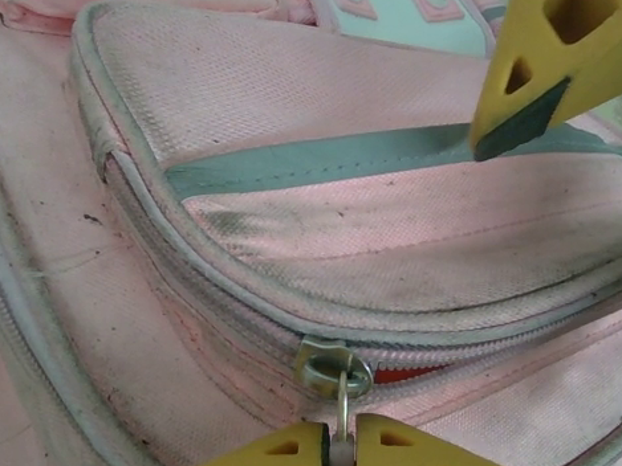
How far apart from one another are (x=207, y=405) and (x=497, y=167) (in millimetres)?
91

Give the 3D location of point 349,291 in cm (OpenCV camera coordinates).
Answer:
(0.7, 1.0, 9.0)

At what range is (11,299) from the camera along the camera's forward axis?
0.117 metres

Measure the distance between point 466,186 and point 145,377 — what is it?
0.084m

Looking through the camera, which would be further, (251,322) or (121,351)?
(121,351)

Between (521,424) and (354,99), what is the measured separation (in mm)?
95

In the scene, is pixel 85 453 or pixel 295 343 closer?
pixel 295 343

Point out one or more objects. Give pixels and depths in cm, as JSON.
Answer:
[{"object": "pocket", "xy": [417, 216], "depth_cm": 11.2}]

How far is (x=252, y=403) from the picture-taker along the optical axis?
105 millimetres

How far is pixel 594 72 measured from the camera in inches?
3.69

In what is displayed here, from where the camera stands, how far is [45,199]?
0.129 metres

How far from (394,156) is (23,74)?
10.9 cm

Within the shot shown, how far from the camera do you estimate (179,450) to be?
0.102 m

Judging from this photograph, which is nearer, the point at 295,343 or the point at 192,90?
the point at 295,343

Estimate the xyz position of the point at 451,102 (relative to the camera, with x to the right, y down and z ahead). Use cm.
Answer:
(4.5, -4.1, 16.3)

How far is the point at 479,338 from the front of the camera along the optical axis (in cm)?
8.9

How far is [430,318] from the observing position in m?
0.087

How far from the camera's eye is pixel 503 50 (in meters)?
0.098
